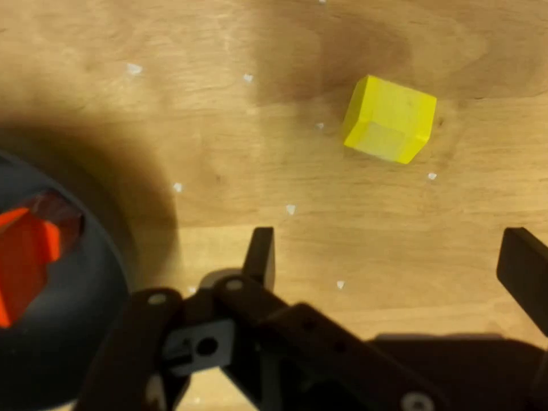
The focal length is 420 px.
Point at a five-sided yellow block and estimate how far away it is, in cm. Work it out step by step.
Location: (388, 119)
Edge pixels: (377, 157), (401, 85)
Size in the image = √((401 - 377)² + (157 - 85)²) = 76 px
Real size ≈ 4.1 cm
Depth = focal length × real size / size in the image = 420 × 4.1 / 76 = 22.7 cm
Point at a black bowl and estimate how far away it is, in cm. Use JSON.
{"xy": [84, 309], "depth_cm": 28.0}
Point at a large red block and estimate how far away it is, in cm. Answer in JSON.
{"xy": [0, 273], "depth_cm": 20.5}
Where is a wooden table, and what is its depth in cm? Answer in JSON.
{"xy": [406, 228], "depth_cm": 28.9}
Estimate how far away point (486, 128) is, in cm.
26.5
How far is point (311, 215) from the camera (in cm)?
28.0
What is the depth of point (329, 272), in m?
0.30
